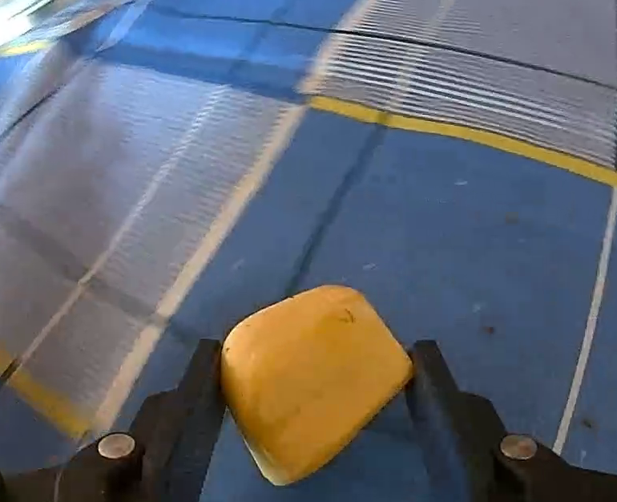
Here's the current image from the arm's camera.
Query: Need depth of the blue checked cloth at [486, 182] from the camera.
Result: 16.8 centimeters
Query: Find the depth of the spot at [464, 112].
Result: 18.5 centimeters
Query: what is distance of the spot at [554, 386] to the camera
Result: 13.1 centimeters
